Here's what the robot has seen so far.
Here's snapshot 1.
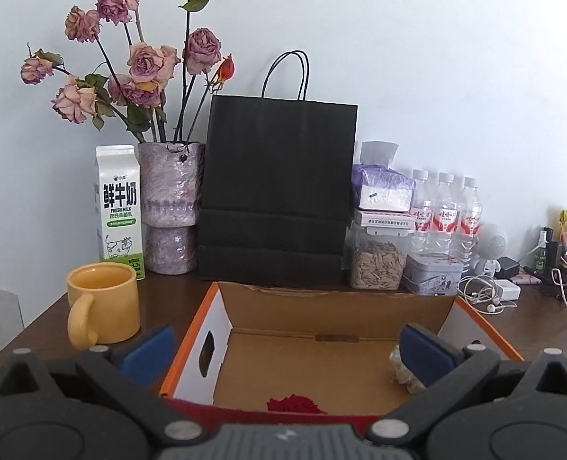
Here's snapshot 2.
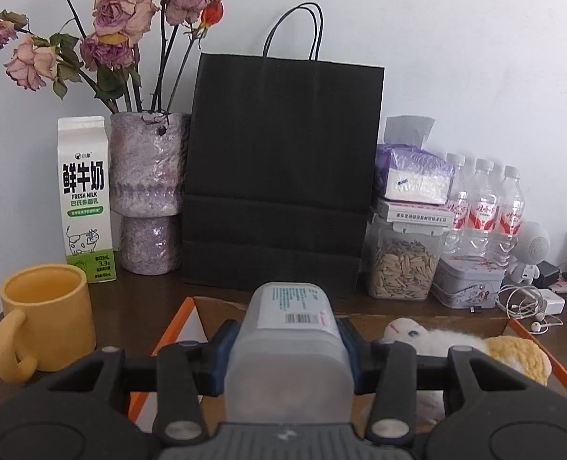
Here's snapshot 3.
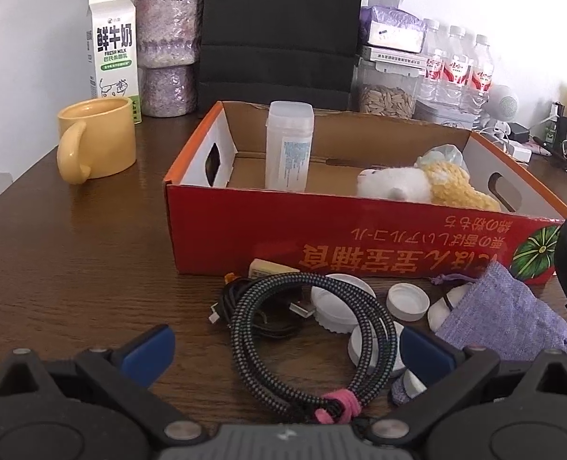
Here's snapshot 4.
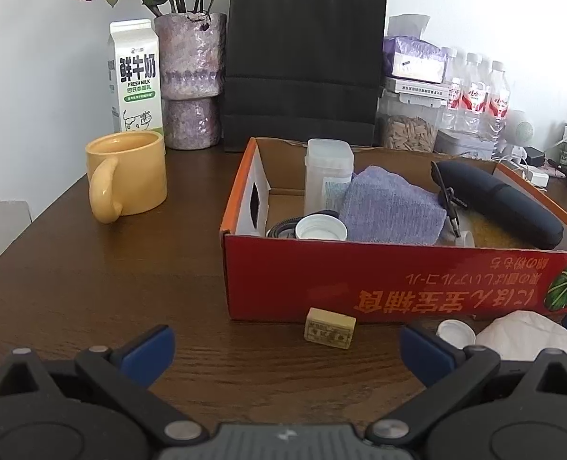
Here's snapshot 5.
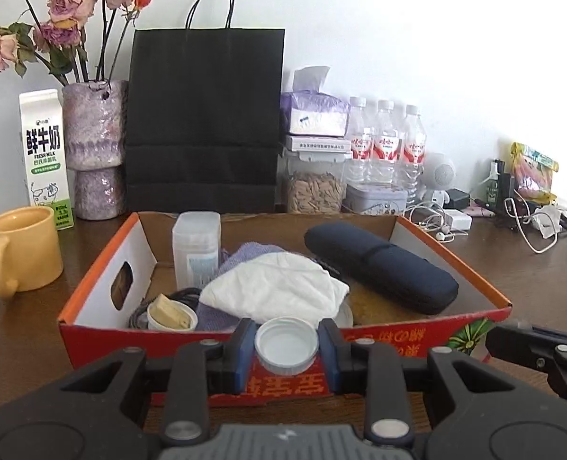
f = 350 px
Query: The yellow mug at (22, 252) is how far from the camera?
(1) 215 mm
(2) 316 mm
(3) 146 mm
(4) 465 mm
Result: (2)
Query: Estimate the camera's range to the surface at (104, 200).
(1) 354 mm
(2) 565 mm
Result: (2)
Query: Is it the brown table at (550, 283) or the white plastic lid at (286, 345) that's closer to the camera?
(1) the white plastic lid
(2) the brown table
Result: (1)
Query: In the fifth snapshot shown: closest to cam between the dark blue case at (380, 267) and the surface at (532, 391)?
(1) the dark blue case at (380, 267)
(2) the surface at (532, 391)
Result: (2)
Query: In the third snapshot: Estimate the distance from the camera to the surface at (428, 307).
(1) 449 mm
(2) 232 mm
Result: (2)
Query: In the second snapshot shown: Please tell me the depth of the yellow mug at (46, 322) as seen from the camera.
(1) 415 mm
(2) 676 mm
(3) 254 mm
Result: (3)
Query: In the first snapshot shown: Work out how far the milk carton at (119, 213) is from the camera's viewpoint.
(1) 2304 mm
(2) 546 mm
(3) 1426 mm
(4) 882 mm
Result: (2)
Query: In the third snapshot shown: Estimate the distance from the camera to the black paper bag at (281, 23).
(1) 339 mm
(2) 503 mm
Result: (2)
